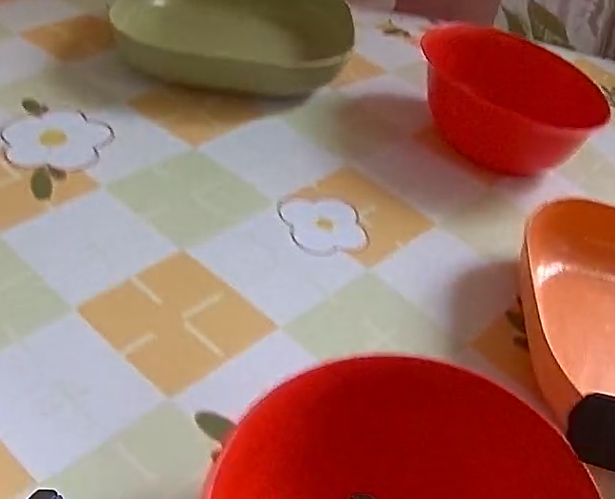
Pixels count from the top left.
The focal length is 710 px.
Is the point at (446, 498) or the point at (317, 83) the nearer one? point at (446, 498)
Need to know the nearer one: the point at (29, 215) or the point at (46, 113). point at (29, 215)
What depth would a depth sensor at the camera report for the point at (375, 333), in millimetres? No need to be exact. 295
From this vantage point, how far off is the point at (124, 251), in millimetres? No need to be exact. 300
